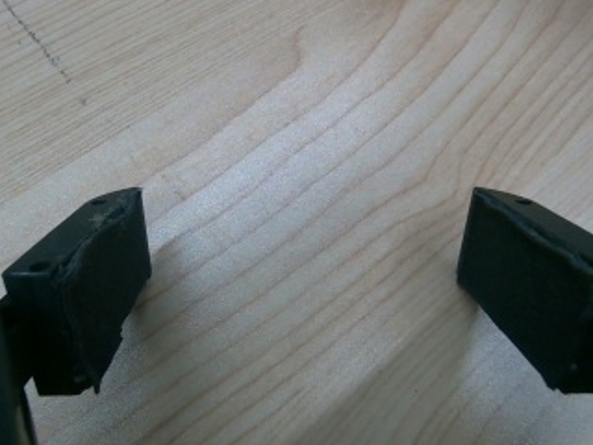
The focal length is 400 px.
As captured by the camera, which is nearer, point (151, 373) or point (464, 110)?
point (151, 373)

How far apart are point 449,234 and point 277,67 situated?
7.3 centimetres

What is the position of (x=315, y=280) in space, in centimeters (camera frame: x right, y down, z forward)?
(0.5, 1.4, 10.0)

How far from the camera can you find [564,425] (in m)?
0.090

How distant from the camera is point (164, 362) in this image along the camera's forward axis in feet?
0.295

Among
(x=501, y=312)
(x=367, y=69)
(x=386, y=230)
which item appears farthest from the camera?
(x=367, y=69)

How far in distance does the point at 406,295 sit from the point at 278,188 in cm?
4.3

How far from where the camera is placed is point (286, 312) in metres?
0.096

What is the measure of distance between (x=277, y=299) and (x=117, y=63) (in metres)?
0.092

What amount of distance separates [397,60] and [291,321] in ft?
0.298

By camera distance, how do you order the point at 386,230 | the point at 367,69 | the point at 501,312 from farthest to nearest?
the point at 367,69
the point at 386,230
the point at 501,312

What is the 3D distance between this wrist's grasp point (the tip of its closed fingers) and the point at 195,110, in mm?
50

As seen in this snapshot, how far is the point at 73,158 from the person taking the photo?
0.110 metres

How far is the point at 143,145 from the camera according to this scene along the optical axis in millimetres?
113

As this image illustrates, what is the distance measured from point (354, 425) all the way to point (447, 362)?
0.026m

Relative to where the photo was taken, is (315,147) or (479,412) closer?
(479,412)

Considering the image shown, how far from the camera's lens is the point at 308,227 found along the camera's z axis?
106mm

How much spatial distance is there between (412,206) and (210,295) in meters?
0.058

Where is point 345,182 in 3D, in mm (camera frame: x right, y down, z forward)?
(13, -11, 112)

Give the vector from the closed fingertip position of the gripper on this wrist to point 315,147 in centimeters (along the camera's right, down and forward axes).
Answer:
(0.1, -2.4, 0.4)

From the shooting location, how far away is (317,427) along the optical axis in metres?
0.087

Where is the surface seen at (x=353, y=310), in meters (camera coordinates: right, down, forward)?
(0.013, 0.021, 0.098)

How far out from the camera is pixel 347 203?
0.110 metres

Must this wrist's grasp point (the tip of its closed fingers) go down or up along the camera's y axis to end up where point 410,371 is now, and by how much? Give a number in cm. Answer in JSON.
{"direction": "down", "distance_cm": 3.2}

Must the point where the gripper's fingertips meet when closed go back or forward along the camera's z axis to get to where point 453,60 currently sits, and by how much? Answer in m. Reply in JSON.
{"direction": "forward", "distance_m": 0.021}

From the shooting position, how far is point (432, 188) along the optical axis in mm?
113
